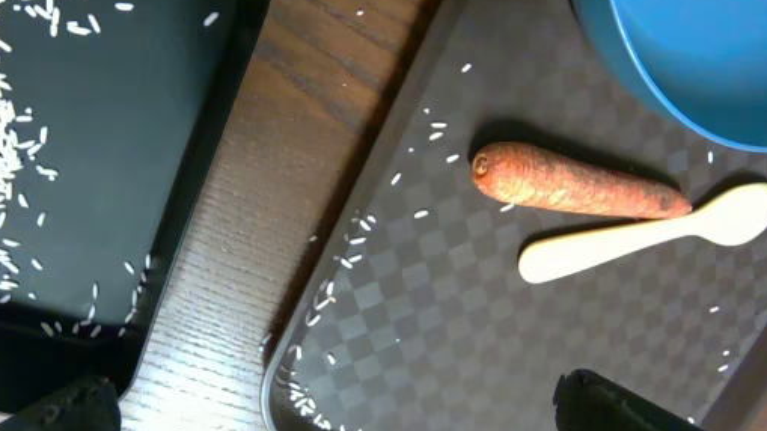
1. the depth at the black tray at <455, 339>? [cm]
25.2 cm.
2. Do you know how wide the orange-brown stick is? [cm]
2.1 cm.
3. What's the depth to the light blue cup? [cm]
22.8 cm.
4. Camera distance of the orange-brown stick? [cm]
20.3 cm.
